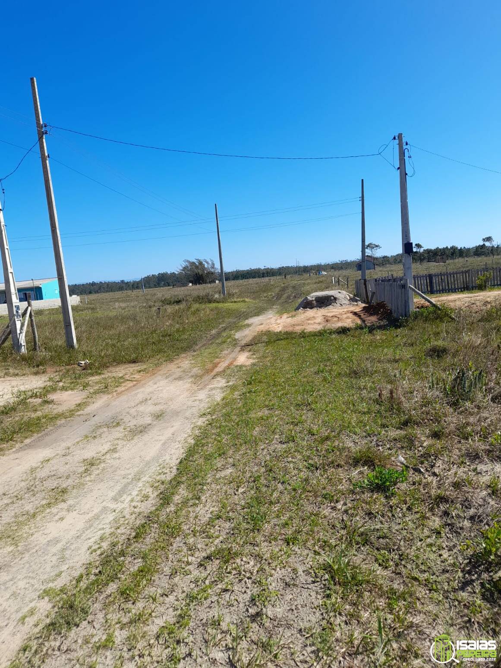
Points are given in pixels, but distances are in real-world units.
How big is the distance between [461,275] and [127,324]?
645 inches

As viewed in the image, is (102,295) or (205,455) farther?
(102,295)

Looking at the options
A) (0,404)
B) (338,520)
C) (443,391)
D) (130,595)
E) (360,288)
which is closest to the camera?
(130,595)

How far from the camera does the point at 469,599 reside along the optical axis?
2.36 metres

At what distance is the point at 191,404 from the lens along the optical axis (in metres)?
6.91

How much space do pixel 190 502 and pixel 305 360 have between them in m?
5.78

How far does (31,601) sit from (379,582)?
2.32m

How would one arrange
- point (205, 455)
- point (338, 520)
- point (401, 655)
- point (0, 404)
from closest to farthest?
1. point (401, 655)
2. point (338, 520)
3. point (205, 455)
4. point (0, 404)

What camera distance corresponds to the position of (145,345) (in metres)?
13.2

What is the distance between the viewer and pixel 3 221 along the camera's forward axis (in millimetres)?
11430

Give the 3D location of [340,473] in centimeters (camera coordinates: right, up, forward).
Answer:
(90, -139, 388)

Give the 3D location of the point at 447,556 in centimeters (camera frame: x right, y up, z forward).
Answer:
(137, -155, 271)

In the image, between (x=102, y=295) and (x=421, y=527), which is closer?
(x=421, y=527)

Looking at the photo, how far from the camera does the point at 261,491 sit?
3.72 m

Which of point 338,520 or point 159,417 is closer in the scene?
point 338,520

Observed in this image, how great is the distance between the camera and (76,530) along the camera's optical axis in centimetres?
338

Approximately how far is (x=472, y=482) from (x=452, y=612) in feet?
4.74

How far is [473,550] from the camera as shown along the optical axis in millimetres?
2725

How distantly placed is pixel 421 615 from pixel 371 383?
14.5ft

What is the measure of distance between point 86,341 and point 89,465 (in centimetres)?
950

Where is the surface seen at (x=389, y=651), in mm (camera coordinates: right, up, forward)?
(746, -1704, 2084)

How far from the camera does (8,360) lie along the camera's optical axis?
36.3 ft

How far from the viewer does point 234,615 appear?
2.38 metres
